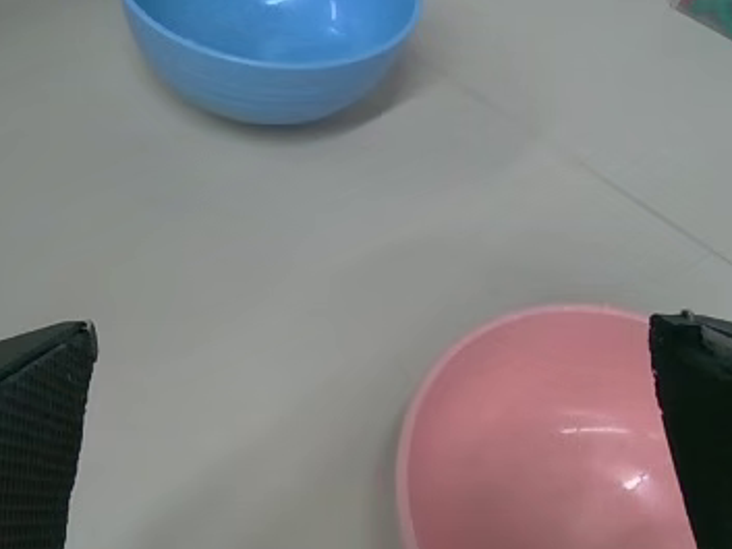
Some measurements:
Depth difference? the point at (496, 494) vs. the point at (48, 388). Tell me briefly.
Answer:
By about 18.5 cm.
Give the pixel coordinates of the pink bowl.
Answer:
(585, 508)
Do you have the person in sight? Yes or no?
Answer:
no
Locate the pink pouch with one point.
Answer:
This image doesn't seem to have a pink pouch in it.
